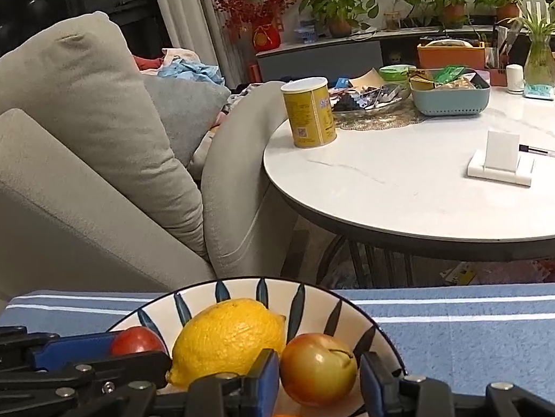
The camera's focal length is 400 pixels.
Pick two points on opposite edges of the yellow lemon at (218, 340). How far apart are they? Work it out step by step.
Actual size ~ 5.5 cm
Opposite edges: (172, 351), (284, 326)
Size in the image = sqrt((284 - 172)**2 + (351 - 326)**2) = 115 px
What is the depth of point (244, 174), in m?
0.67
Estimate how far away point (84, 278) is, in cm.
44.4
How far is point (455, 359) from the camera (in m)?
0.19
